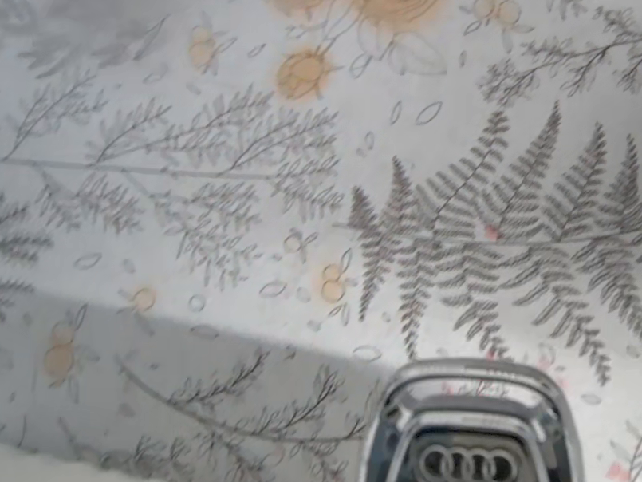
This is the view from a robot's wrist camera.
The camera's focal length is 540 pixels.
1. dist the car key at (466, 467) to point (402, 106) in meters?
0.158
2. how far away is the car key at (466, 467) from the camera in this shot
I need it in meters.
0.082
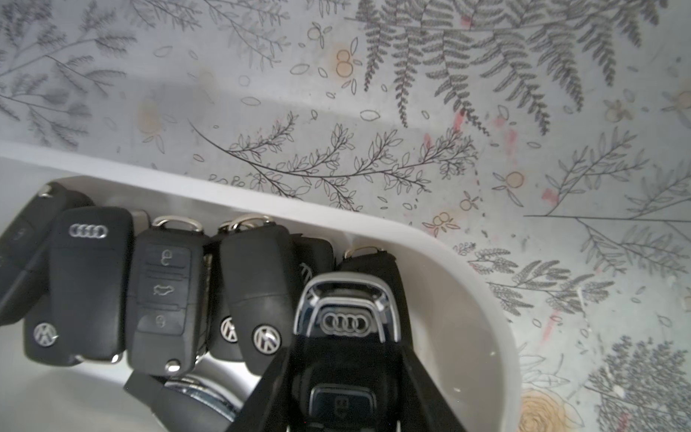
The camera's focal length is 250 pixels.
3. dist point (317, 60) to the Audi car key at (344, 323) in meters?
0.125
4. how far away is the Audi car key at (344, 323) from the camera in this shot
I need it in meters.
0.084
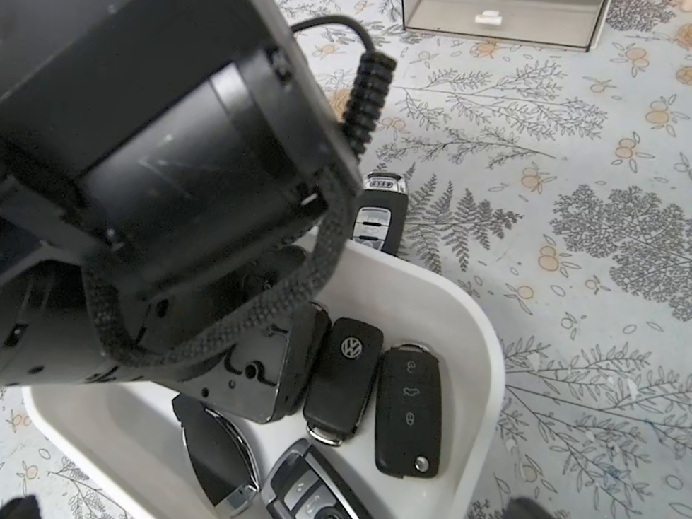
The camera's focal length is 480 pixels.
5. dist point (204, 216) to point (101, 356) in meters?
0.066
6. how far away is point (521, 218) from the camera in this shot
I need it in meters.
0.337
